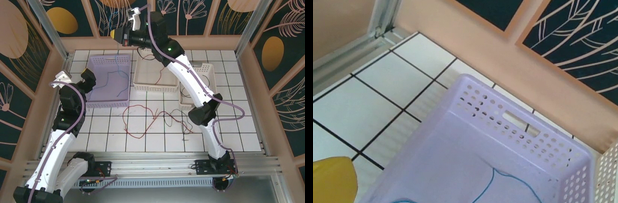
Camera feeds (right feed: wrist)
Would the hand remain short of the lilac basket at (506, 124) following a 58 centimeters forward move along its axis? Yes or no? no
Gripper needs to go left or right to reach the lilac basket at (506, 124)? right
